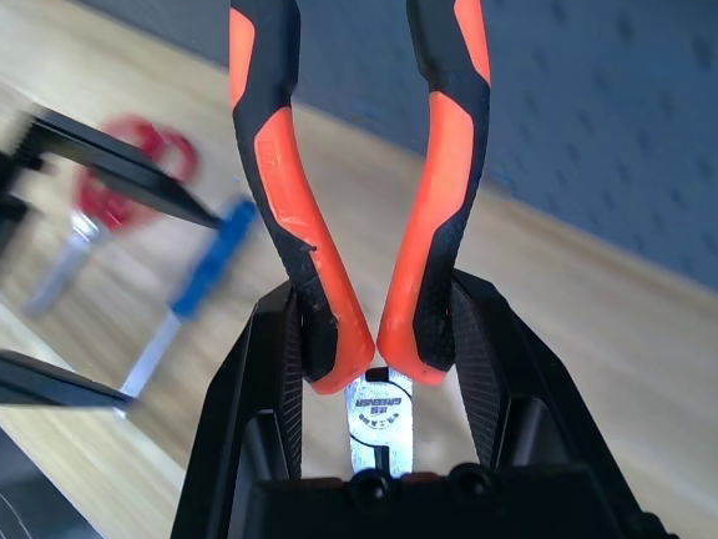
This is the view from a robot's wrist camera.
Tell me which of the spot at pixel (539,325) and the spot at pixel (81,223) sits nearer to the lens. Answer: The spot at pixel (539,325).
Which is further into the scene, the spot at pixel (514,235) or the pliers at (438,177)? Answer: That would be the spot at pixel (514,235).
In the actual world, the spot at pixel (335,287) is how far from the spot at pixel (116,349)? Answer: Around 24.5 centimeters.
For this image, determine the depth of the spot at pixel (335,287). Answer: Around 11.7 centimeters.
Checking: how far is the spot at pixel (211,530) from my camera right now? Answer: 6.7 centimeters, roughly.
Depth to the spot at pixel (116,349), please. Answer: The depth is 30.7 centimeters.
